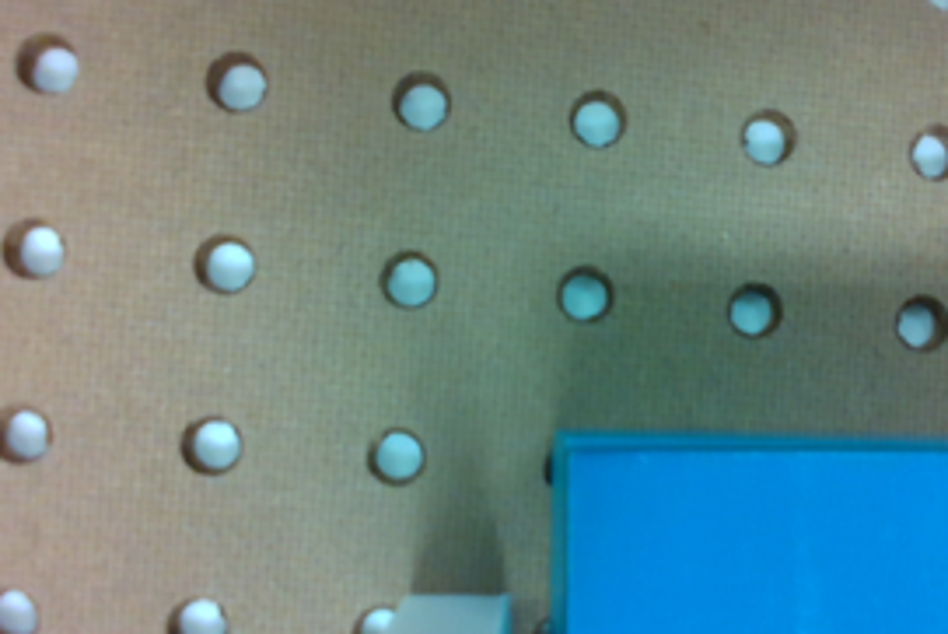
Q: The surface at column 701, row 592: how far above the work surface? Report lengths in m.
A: It's 0.031 meters up.
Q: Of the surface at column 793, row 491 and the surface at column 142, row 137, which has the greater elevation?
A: It's the surface at column 793, row 491.
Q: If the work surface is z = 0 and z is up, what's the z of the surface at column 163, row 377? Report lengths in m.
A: It's 0.000 meters up.
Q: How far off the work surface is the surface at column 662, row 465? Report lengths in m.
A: Its height is 0.031 meters.
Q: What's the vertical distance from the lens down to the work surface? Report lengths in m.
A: The camera is at 0.155 meters.
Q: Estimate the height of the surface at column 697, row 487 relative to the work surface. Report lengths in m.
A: It's 0.031 meters up.
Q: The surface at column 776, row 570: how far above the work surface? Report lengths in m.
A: It's 0.031 meters up.
